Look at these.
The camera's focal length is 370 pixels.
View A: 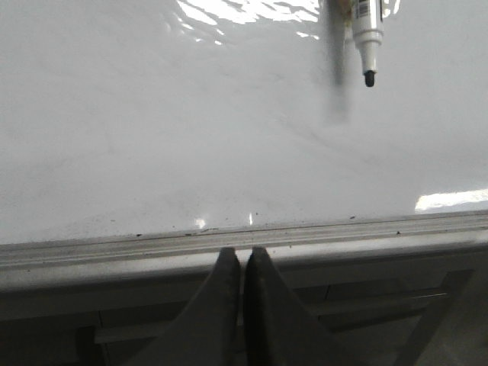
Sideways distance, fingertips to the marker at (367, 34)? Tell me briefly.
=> 6.6cm to the right or so.
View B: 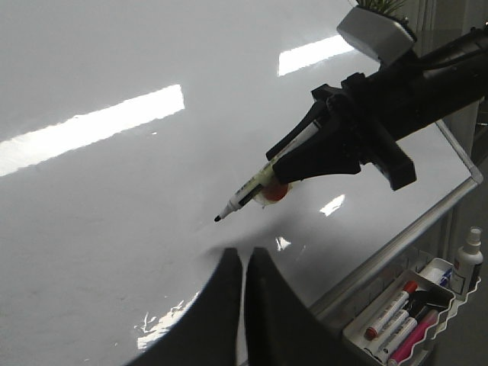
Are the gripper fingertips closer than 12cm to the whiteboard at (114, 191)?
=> No.
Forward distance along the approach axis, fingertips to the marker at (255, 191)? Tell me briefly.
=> Roughly 20.3cm.
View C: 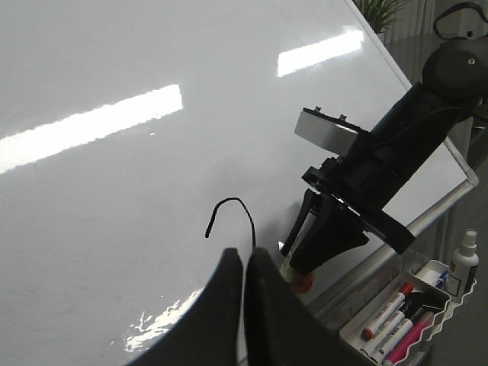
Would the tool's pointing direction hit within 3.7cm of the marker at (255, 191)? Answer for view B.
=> No.
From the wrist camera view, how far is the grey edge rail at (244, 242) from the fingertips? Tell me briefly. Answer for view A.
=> Close to 6.9cm.
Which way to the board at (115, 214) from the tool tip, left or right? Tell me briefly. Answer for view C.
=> Left!
